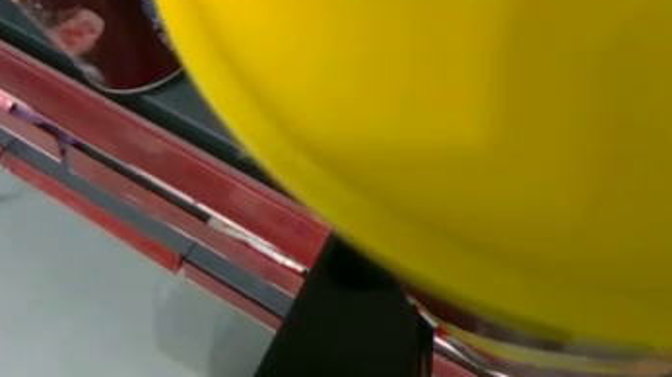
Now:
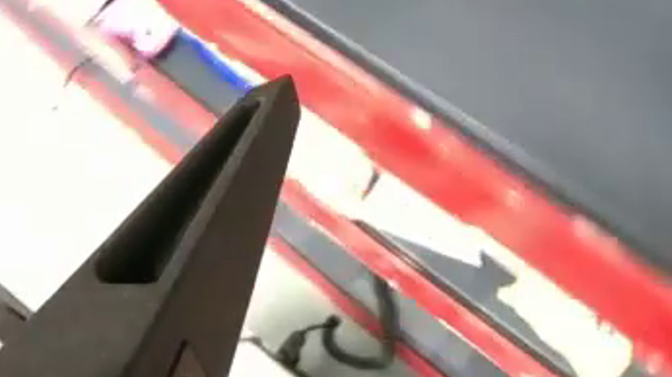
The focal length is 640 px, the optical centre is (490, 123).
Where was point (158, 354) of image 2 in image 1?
on the gripper
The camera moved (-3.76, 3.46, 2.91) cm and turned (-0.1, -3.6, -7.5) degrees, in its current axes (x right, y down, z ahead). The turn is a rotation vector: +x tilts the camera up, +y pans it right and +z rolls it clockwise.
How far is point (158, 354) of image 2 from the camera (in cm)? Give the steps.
Same point in image 1: it moves with the camera, so can't triangulate
Estimated depth ≈ 7.4 cm
